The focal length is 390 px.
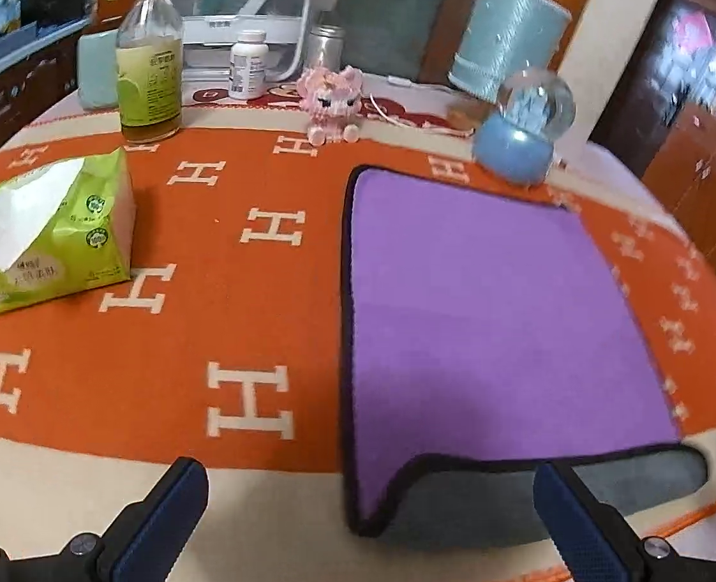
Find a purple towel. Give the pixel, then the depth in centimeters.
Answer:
(484,314), 27.5 centimeters

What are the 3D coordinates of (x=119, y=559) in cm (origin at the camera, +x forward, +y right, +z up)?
(5.6, -5.1, -5.3)

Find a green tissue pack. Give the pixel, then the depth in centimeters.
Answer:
(44,238), 17.8 centimeters

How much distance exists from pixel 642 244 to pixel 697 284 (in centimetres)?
13.0

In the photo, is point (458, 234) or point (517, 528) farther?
point (458, 234)

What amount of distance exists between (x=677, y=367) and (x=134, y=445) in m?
0.46

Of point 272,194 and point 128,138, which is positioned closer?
point 272,194

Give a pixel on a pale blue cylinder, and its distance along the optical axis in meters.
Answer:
(510,40), 0.427 meters

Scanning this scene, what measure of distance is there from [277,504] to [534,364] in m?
0.19

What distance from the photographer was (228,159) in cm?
36.5

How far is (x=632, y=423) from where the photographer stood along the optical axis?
0.772 feet

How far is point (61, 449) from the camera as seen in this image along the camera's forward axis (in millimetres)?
154

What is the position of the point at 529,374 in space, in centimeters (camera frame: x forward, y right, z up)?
(24.6, 11.7, -5.5)

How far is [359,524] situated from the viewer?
15.4 cm

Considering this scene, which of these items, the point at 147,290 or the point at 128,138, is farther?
the point at 128,138

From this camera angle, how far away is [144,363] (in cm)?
20.1

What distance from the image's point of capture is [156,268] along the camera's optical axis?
0.25 m

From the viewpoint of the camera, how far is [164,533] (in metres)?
0.07

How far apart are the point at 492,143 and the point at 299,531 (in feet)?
1.46

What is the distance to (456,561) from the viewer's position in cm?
15.7

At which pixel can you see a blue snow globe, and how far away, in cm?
(522, 129), 41.0 cm

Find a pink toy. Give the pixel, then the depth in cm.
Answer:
(334, 104), 39.2 cm

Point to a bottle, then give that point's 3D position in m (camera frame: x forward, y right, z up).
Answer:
[149,72], at (0.311, -0.206, 0.229)
